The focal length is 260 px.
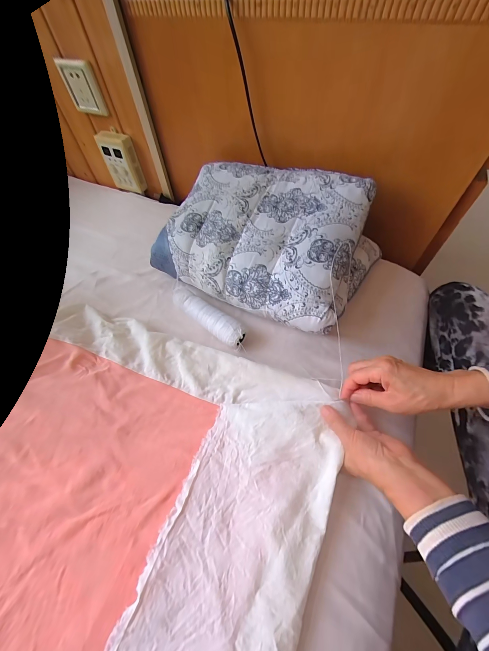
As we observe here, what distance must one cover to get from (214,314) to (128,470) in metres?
0.246

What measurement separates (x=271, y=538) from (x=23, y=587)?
0.267 m

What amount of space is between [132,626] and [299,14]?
2.439 feet

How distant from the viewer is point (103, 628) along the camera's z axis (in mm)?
256

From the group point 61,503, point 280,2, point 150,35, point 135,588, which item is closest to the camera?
point 135,588

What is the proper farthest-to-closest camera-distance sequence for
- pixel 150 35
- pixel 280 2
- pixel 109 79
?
pixel 109 79 > pixel 150 35 > pixel 280 2

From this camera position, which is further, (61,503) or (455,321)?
(455,321)

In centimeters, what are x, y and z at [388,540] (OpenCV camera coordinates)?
(16.5, 24.7, 29.9)

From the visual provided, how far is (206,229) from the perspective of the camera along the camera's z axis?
1.459ft

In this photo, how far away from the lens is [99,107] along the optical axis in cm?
55.8

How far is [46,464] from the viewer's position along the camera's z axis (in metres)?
0.333

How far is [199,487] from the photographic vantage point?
319mm

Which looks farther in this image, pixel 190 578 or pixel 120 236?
pixel 120 236

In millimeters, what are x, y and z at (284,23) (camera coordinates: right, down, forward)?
(52, -400, 345)

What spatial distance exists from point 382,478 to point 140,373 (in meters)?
0.344

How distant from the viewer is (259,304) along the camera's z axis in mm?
402

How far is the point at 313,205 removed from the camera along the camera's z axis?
16.30 inches

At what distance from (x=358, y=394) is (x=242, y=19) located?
1.790 feet

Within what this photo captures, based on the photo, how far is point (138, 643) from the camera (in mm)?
251

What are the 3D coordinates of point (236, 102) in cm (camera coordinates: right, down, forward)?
(-1.5, -38.4, 44.9)

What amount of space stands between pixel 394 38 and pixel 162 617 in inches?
28.59

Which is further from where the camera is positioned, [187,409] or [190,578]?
[187,409]

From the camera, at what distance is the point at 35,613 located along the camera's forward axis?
0.266 metres
